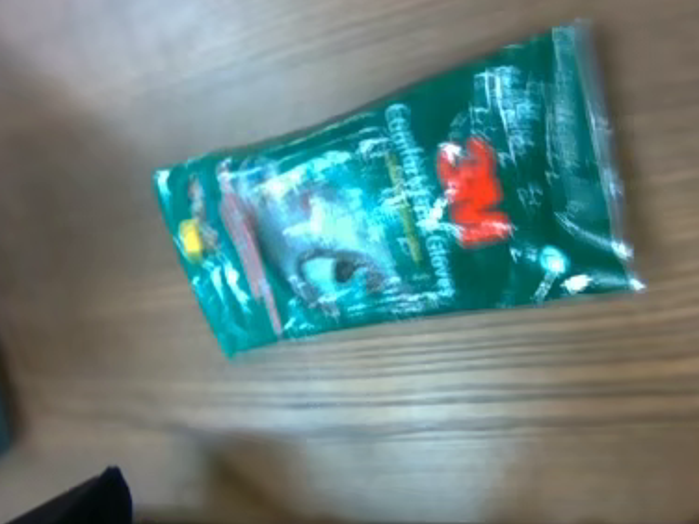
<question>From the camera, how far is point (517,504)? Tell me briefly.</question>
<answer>The z-distance from the camera to point (517,504) is 395 millimetres.</answer>
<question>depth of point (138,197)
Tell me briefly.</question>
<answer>Point (138,197) has a depth from the camera of 455 millimetres.</answer>
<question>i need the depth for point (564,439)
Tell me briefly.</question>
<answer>The z-distance from the camera to point (564,439) is 367 millimetres.</answer>
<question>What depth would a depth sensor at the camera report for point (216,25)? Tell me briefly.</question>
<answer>From the viewpoint of this photo, point (216,25) is 387 millimetres away.</answer>
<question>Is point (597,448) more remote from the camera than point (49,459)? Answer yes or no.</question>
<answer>no</answer>
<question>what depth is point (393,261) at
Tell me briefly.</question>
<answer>The camera sees point (393,261) at a depth of 362 millimetres.</answer>
